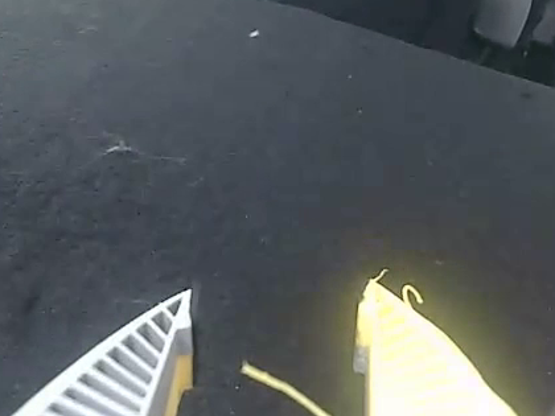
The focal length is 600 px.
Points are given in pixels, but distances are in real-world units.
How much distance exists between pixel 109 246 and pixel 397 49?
0.260 meters

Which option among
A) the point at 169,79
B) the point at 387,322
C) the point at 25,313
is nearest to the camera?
the point at 387,322

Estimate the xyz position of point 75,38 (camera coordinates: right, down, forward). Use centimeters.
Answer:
(-12.1, -10.1, 35.8)

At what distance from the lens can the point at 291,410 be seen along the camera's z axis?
218 millimetres

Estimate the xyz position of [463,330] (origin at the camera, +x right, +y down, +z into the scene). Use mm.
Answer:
(78, 52, 257)

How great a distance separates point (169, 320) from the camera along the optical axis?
119 mm

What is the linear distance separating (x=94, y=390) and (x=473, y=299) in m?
0.210

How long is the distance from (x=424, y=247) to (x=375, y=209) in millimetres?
30

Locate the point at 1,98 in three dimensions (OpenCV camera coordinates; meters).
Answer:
(-0.143, -0.057, 0.309)

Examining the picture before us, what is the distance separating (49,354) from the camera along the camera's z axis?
0.709 ft

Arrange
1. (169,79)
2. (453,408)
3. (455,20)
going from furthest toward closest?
1. (455,20)
2. (169,79)
3. (453,408)

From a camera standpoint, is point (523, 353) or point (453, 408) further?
point (523, 353)

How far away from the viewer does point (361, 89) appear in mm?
376

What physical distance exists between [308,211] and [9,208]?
0.135 m

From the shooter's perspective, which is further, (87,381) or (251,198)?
(251,198)

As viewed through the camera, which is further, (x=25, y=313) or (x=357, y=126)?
(x=357, y=126)

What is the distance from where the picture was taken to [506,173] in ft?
1.123

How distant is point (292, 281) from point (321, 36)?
0.711 feet

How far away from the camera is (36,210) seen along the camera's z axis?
26.1 cm

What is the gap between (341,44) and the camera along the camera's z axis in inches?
16.19

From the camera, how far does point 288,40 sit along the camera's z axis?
0.403 metres

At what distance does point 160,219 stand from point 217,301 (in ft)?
0.164

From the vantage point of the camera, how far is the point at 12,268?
238 mm
